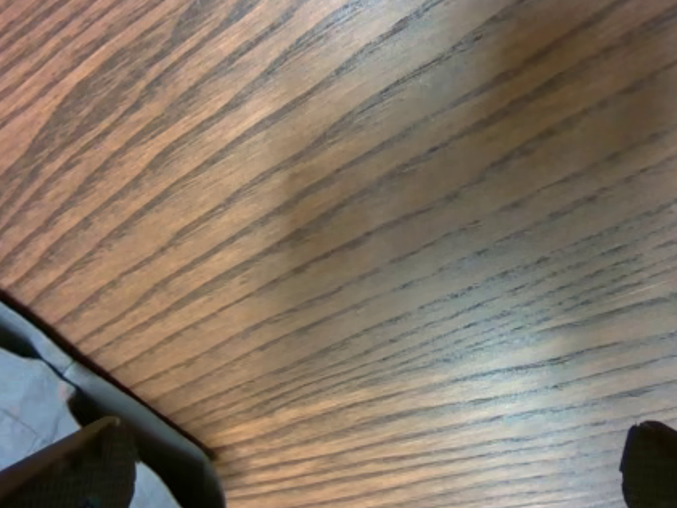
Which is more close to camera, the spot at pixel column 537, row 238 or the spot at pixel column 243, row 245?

The spot at pixel column 537, row 238.

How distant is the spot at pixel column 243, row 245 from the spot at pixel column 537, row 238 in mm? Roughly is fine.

84 millimetres.

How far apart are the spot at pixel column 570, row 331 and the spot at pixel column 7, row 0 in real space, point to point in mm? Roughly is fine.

178 millimetres.

